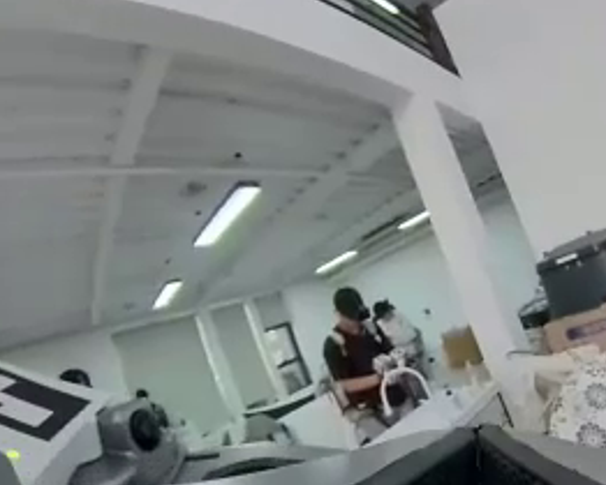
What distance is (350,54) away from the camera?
175.7cm

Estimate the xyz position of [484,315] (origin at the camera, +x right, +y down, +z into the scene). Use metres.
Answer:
(0.973, 0.415, 1.731)

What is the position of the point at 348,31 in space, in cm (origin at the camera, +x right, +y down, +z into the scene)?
(16.2, -115.8, 182.0)

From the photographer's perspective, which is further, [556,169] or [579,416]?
[556,169]

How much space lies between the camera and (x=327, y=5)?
1782mm

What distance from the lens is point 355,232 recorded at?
5235 mm

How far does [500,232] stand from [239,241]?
353.4 centimetres

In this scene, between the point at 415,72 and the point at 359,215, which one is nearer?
the point at 415,72

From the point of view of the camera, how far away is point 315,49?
160.7 centimetres

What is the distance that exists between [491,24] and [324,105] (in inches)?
62.55

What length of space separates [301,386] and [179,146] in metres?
4.62

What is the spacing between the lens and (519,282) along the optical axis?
14.005ft

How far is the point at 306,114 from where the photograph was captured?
2.46 metres

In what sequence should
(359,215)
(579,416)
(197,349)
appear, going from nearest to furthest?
(579,416) < (359,215) < (197,349)

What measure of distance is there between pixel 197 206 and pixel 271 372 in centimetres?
343.6

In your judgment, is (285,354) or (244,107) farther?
(285,354)

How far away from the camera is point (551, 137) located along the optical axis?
2.05 metres

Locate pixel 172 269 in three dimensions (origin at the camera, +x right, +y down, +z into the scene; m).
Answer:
(-1.616, 0.309, 4.633)

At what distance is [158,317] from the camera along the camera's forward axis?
18.123 ft

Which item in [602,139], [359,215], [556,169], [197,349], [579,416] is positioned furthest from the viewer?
[197,349]

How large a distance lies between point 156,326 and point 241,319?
130.0cm

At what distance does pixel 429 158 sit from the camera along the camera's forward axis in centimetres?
198.6

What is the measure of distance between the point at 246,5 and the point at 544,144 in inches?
83.83
